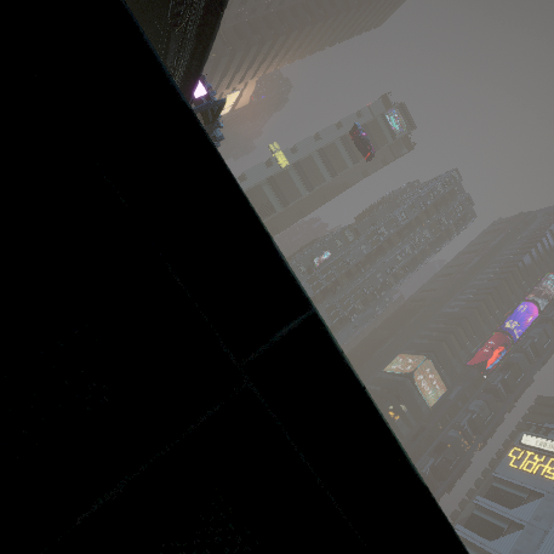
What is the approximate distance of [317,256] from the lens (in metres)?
67.5

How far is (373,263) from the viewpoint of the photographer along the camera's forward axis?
72058 mm

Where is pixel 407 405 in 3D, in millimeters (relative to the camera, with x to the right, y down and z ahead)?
(25210, 24628, 70434)

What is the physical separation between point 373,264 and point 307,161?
22200 millimetres

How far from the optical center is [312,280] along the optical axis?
64.9 m

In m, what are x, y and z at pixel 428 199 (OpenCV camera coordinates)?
(30.91, -15.35, 77.57)

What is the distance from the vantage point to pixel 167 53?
13694mm

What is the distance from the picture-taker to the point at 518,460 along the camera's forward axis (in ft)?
199

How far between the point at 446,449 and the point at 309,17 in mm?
80549

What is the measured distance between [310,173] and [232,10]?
2616 centimetres

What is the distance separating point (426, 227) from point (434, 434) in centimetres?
4016

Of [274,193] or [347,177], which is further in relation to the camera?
[347,177]

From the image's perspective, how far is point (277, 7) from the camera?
224 ft

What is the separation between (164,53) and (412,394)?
7136cm

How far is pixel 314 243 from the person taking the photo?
7485cm

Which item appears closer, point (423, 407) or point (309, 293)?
point (309, 293)

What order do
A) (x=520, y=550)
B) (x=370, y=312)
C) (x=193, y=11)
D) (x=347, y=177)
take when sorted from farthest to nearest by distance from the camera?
(x=347, y=177)
(x=370, y=312)
(x=520, y=550)
(x=193, y=11)

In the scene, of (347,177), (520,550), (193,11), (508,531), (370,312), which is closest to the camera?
(193,11)

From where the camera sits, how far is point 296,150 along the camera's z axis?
7357 centimetres

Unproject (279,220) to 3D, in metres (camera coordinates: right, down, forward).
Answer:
(0.84, -9.79, 70.01)

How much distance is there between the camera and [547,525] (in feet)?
160

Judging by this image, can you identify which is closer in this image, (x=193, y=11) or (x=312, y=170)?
(x=193, y=11)

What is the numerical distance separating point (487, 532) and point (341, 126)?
245 ft
